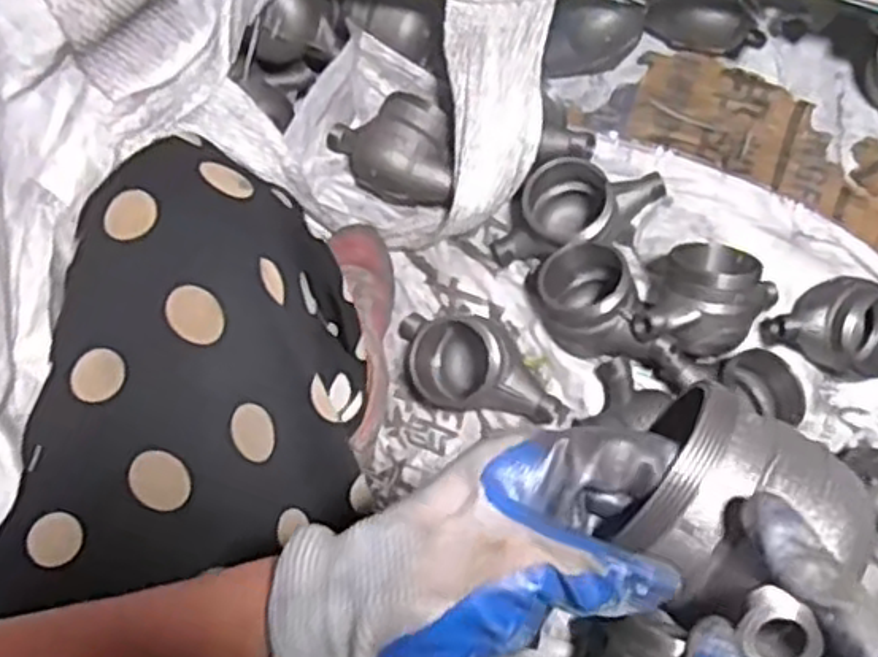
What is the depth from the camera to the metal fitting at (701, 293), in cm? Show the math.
Edges: (646, 300), (776, 300)
Actual size parallel to the image plane ≈ 11.4 cm
Apparent size = 776 − 646 = 130 px
Focal length ≈ 950 px
Distance = focal length × actual size / apparent size = 950 × 11.4 / 130 = 83.3 cm
